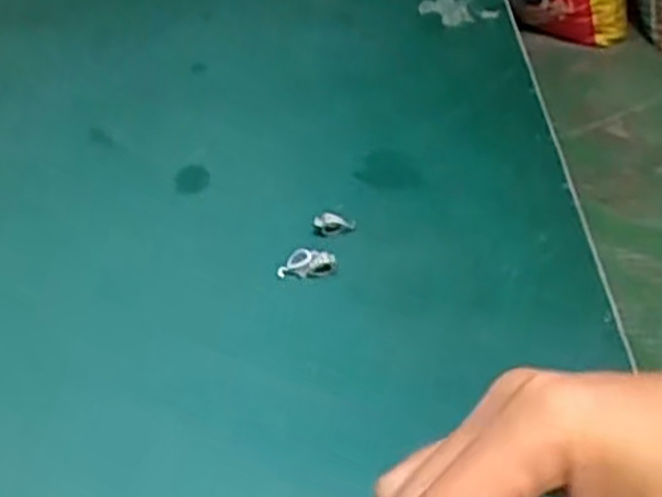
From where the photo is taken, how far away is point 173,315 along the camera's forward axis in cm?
37.2

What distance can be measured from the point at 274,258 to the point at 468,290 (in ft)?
0.28

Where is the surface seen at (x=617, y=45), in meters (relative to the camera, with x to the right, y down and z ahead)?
(0.628, -0.444, 1.989)

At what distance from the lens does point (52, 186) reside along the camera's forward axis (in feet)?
1.42

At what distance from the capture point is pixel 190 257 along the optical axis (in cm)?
39.4

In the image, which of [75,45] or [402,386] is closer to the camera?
[402,386]

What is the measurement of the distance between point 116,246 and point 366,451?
0.15 m

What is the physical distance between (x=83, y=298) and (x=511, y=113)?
24.0 cm

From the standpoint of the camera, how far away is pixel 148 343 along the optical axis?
0.36 m

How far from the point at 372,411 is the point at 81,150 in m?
0.21

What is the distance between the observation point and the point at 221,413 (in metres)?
0.34

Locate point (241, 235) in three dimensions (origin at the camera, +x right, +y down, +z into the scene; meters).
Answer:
(-0.040, -0.006, 0.403)

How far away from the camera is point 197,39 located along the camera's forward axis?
1.739 ft

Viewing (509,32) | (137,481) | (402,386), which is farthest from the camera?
(509,32)

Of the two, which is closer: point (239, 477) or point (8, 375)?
point (239, 477)

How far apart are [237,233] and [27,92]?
0.18 m

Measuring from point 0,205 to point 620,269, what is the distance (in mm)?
1183

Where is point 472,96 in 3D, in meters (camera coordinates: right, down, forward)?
(0.076, -0.082, 0.484)

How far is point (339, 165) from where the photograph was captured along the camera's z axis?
44.1cm

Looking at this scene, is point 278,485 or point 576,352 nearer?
point 278,485

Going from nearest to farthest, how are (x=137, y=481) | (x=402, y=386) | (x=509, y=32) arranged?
(x=137, y=481), (x=402, y=386), (x=509, y=32)

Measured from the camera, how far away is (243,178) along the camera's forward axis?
43.5 cm

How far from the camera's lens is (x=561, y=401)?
0.705 feet
